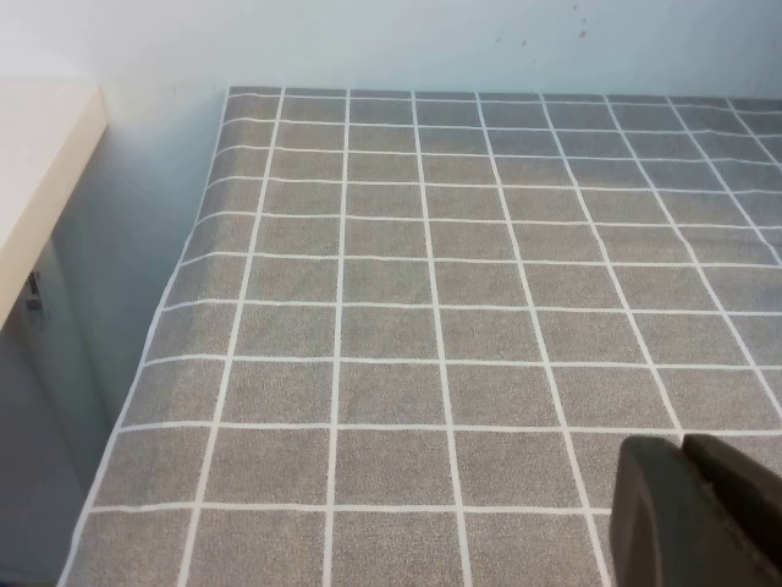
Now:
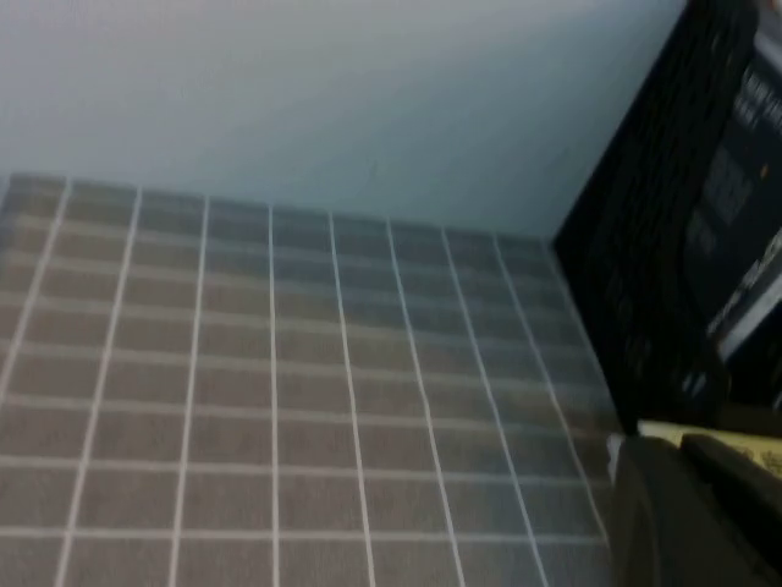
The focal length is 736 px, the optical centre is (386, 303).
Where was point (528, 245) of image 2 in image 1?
[768, 105]
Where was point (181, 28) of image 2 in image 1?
out of view
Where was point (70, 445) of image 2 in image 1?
[323, 290]
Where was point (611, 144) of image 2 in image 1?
out of view
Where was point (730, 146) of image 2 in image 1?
out of view
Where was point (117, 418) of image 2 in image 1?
[364, 269]
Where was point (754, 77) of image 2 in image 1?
out of view
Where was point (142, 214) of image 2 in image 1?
[353, 109]
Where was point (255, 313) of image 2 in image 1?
[481, 180]
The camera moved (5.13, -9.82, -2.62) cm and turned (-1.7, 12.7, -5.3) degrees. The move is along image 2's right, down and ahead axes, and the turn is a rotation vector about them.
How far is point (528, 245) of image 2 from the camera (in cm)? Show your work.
In image 1: (768, 105)
Lens distortion: small
Without the rotation = (768, 105) rotated by (1.7, -12.7, 5.3) degrees = (597, 126)
Disparity in y = 126 - 245 = -119 px
Pixels from centre = 126 - 303 = -177 px
Depth = (focal length * move down - pixels from centre * move ahead) / disparity = (736 * (-9.82) - (-177) * (-2.62)) / (-119) = (-7227.52 - 463.74) / (-119) = -7691.26 / (-119) = 64.6 cm
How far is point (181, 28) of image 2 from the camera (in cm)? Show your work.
In image 1: out of view, so can't triangulate
Depth by eye: about 48.0 cm
